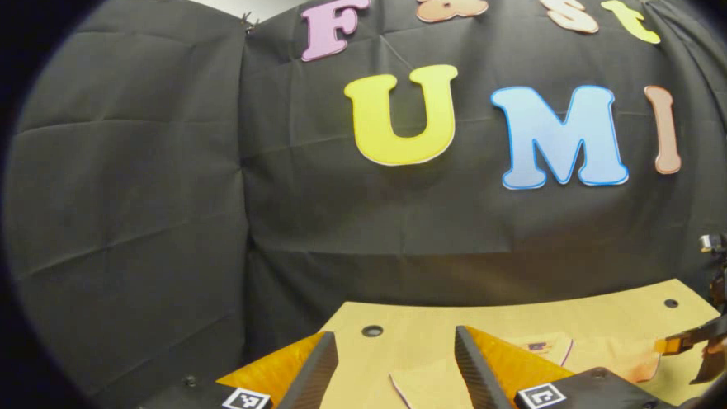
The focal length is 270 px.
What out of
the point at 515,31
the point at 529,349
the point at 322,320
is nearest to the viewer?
the point at 529,349

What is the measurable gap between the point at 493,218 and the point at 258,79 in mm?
1163

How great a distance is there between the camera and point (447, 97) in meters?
0.739

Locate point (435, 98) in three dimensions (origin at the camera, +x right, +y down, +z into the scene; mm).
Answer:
(219, -386, 756)

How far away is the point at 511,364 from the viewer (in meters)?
0.083

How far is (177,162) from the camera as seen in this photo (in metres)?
0.758

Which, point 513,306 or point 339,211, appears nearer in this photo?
point 513,306

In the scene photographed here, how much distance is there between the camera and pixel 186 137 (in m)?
0.800

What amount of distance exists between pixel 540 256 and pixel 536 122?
0.445 meters

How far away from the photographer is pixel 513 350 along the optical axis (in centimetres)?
9.6

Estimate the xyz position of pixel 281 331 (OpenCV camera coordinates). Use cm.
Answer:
(-37.5, 62.5, 99.6)

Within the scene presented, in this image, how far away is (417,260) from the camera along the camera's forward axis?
768 millimetres

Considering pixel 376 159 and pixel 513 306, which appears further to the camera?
pixel 376 159

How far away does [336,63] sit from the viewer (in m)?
0.910

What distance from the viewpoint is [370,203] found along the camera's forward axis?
0.834 m

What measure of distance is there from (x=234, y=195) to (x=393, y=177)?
0.662 meters

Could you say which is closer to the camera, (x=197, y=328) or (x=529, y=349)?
(x=529, y=349)

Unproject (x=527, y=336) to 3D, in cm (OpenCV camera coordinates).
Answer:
(39.1, 36.7, 47.5)

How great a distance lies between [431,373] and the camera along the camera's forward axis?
0.445m

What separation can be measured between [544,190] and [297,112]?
36.14 inches

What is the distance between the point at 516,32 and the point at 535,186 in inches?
25.08

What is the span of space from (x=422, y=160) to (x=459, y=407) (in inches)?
28.76

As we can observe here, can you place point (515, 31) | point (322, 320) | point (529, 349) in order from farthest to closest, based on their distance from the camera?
point (322, 320) > point (515, 31) > point (529, 349)
